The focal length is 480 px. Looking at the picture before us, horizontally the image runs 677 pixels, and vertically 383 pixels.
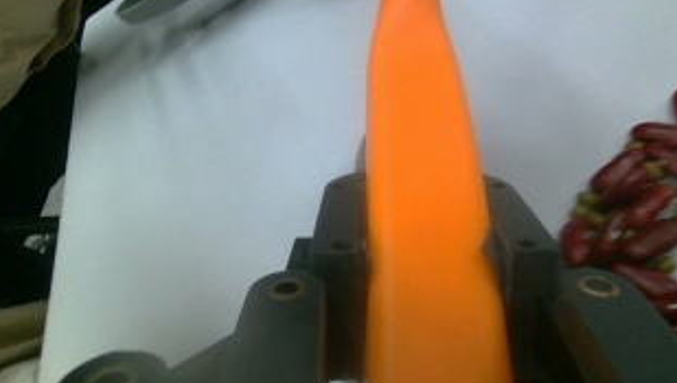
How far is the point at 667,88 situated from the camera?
13.1 centimetres

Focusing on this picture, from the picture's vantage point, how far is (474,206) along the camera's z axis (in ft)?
0.273

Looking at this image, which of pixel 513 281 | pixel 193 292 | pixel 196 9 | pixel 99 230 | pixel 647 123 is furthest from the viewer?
pixel 196 9

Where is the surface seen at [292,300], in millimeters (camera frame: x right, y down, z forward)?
(-6, 16, 69)

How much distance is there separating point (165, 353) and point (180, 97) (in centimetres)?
15.2

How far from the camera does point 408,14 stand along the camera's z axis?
3.77 inches

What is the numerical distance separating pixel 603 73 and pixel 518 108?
28mm

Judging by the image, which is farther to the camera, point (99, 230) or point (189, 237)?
point (99, 230)

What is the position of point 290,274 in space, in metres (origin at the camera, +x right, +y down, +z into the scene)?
(-0.007, 0.013, 0.076)

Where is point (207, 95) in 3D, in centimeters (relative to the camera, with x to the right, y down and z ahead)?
(-7.1, -5.2, 26.3)

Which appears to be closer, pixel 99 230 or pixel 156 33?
pixel 99 230

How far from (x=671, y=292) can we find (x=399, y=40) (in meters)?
0.083

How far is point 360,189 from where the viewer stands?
3.96 inches

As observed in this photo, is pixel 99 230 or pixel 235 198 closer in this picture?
pixel 235 198

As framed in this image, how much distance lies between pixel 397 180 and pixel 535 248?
27mm

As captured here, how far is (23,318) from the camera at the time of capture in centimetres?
38.1

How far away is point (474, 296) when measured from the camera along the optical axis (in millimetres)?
75

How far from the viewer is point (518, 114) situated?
0.153 m

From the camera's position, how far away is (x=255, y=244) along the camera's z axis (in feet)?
0.601

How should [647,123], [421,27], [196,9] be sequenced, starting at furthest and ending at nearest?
1. [196,9]
2. [647,123]
3. [421,27]

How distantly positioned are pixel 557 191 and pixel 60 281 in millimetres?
228

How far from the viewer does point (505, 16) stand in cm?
18.1

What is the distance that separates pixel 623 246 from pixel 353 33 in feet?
0.517
